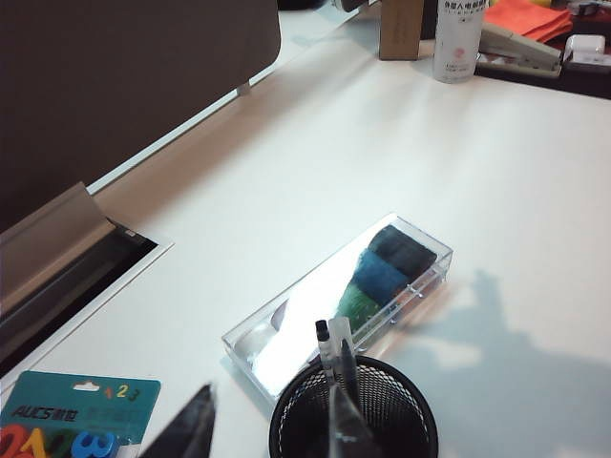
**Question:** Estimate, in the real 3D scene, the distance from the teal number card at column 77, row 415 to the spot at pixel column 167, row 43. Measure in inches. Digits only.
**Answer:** 16.9

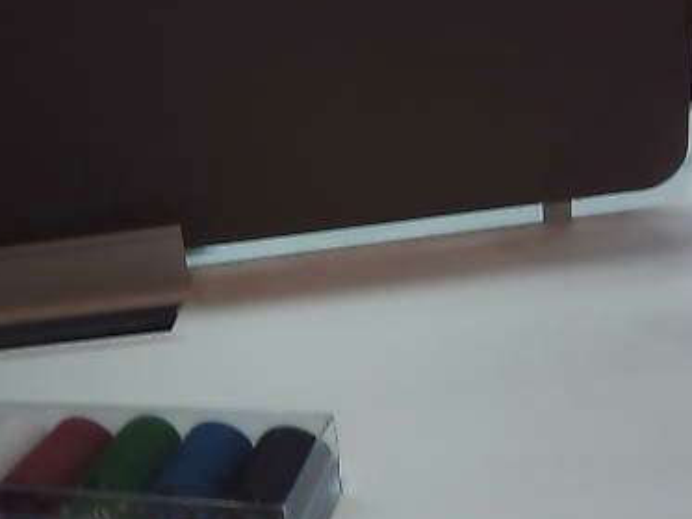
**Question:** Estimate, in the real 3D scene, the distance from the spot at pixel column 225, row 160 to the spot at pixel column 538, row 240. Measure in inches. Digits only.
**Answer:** 10.6

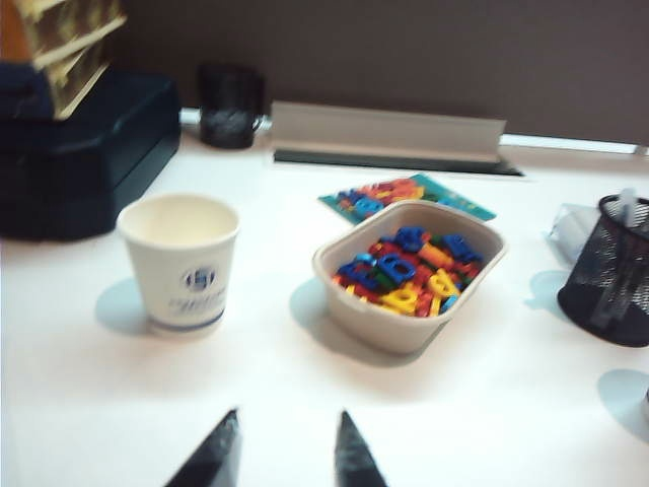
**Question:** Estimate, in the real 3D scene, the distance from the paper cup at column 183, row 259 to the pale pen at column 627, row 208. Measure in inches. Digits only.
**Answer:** 12.8

